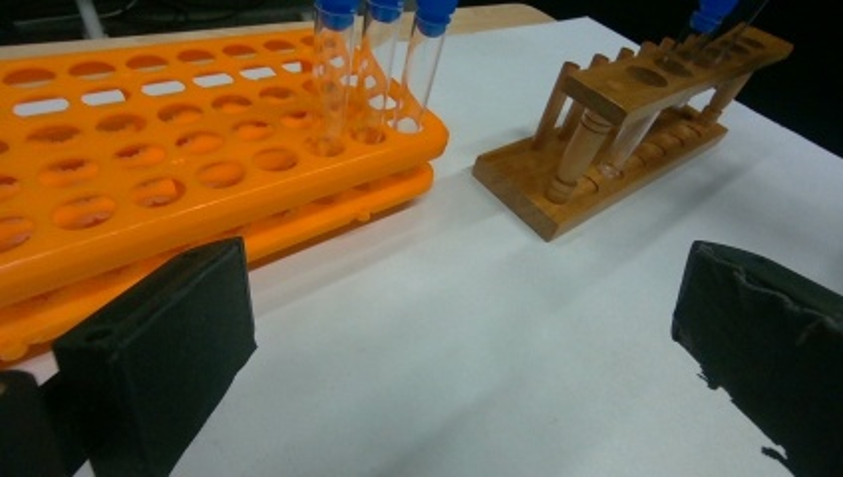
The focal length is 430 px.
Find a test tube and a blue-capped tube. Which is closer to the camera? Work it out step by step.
Test tube: at (335, 28), depth ~ 15.0 cm
Blue-capped tube: at (372, 104), depth ~ 18.9 cm
Compare the depths: 15.0 < 18.9
Closer: test tube
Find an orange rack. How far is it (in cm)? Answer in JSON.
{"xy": [160, 161], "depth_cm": 16.6}
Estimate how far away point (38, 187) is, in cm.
14.6
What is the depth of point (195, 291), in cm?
6.9
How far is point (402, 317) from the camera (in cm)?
19.6
